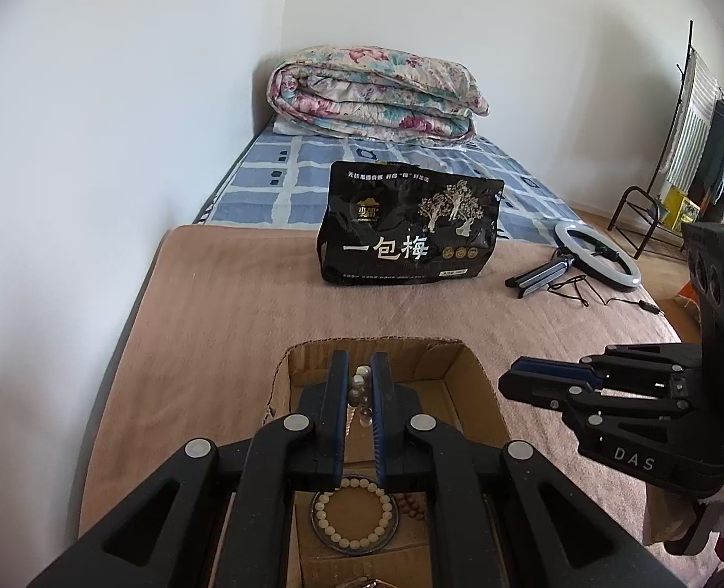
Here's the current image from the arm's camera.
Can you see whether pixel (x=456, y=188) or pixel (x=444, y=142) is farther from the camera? pixel (x=444, y=142)
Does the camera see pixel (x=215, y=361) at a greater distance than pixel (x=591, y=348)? No
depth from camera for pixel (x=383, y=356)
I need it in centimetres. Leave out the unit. 11.7
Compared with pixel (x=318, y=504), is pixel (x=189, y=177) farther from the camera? Yes
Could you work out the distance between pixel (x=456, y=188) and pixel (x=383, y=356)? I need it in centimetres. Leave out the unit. 29.8
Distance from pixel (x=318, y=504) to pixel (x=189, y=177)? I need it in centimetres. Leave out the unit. 51.0
